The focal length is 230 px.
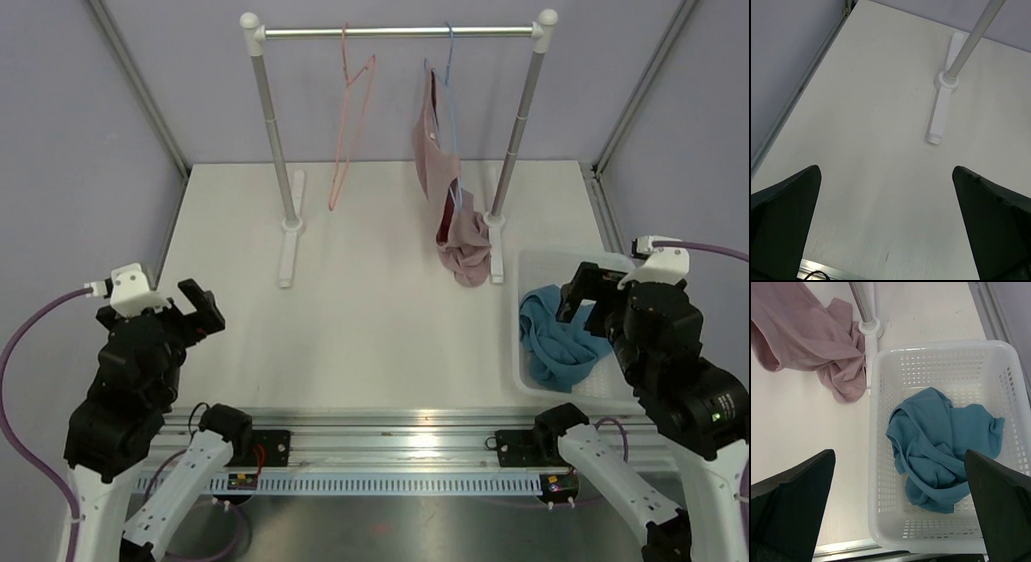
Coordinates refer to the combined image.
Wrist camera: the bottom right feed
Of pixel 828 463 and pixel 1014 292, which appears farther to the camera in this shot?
pixel 1014 292

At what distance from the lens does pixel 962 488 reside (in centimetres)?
38.7

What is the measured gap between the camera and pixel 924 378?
48.8 centimetres

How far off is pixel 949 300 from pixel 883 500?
51.7 cm

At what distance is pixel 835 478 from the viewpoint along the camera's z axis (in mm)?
477

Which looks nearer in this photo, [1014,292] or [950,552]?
[950,552]

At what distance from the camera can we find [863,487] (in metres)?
0.463

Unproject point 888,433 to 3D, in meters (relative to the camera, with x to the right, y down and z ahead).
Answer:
(-0.003, 0.021, 0.407)

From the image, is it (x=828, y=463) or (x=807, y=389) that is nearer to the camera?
(x=828, y=463)

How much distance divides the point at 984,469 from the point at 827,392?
48.3cm

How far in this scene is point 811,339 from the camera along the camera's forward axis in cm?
43.8

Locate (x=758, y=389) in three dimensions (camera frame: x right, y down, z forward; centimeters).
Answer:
(-32.3, -8.1, 57.0)

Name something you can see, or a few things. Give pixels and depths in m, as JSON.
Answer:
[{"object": "basket", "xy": [879, 387], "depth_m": 0.415}, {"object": "table", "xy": [800, 422], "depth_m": 0.528}]

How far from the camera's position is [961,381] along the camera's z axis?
493 mm

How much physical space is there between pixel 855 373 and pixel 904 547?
36.5cm

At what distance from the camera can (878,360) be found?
1.399 ft

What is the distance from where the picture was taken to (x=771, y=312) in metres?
0.347

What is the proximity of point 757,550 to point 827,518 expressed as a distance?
0.418 meters
